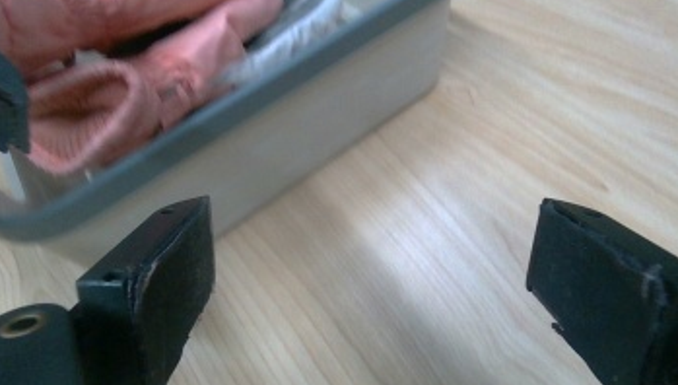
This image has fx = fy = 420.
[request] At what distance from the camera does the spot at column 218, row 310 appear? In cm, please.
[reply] Around 21.8 centimetres
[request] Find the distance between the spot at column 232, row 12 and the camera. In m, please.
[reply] Around 0.236 metres
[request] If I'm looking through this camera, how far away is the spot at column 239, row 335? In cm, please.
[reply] Around 20.9 centimetres
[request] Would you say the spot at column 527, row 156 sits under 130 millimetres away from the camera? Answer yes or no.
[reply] No
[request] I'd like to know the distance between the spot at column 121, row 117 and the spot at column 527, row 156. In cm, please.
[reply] Around 21.3 centimetres
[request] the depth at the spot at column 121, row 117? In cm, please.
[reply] Around 18.4 centimetres
